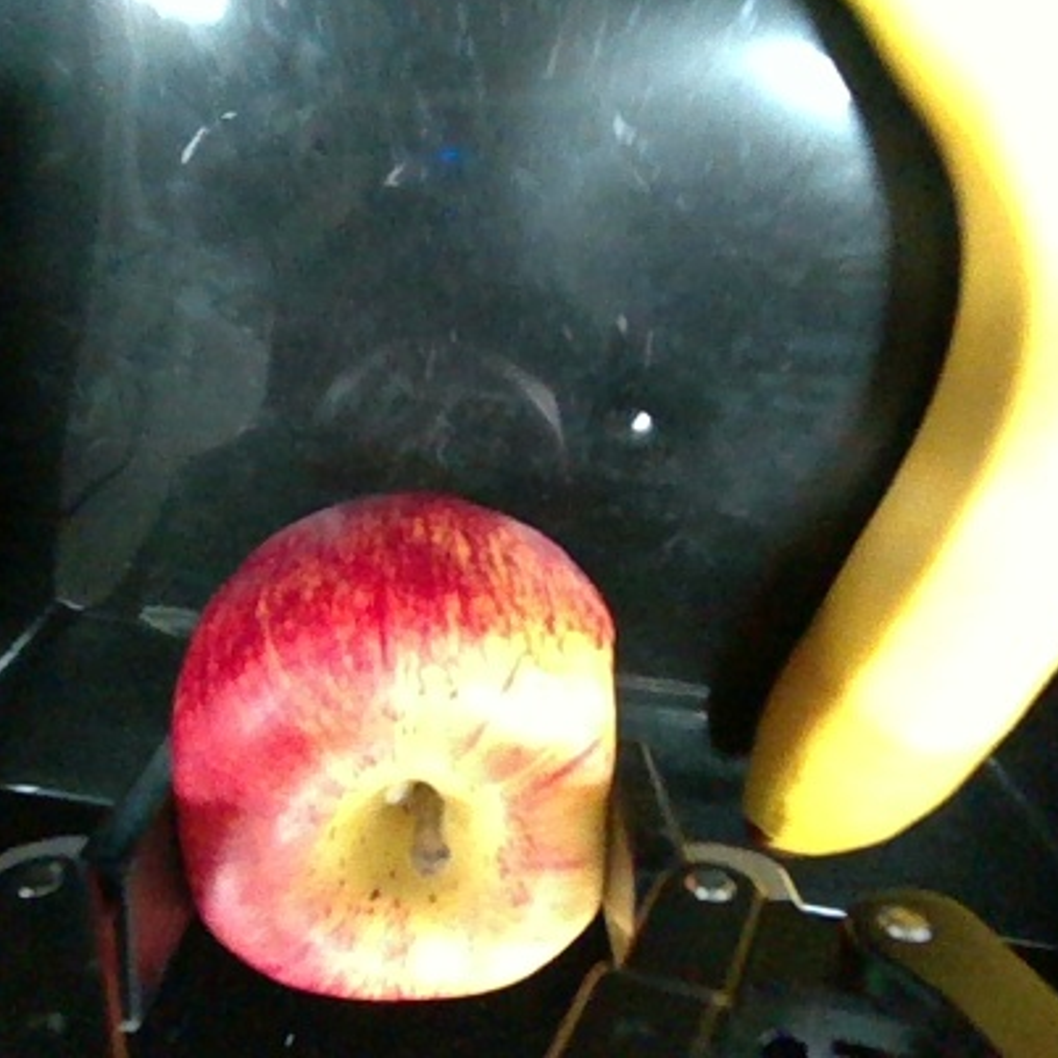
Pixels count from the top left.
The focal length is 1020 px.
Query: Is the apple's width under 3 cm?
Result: No.
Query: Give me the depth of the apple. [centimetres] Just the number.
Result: 13.1
